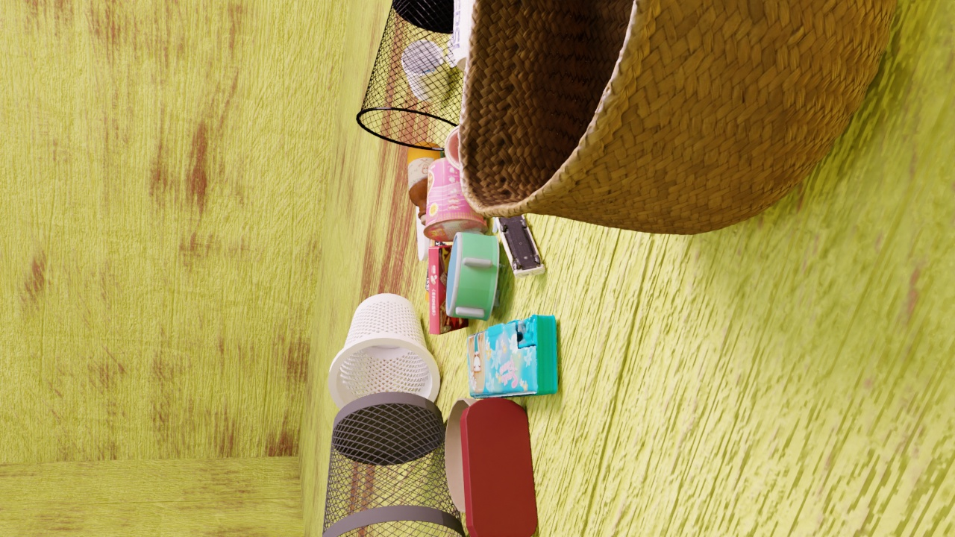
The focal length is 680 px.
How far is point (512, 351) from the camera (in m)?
0.857
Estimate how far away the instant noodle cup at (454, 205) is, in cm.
104.4
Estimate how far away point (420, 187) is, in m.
1.234
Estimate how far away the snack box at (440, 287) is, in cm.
105.7
